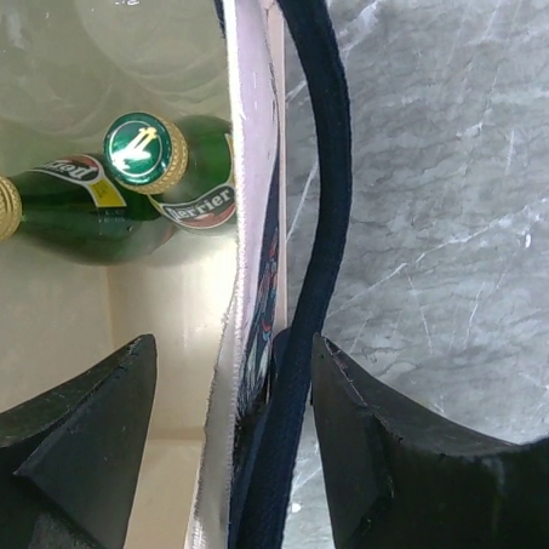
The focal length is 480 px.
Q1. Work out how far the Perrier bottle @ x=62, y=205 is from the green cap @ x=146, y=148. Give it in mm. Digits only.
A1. 76

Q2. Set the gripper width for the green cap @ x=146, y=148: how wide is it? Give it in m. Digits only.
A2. 0.029

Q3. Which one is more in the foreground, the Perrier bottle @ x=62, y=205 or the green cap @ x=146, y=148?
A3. green cap

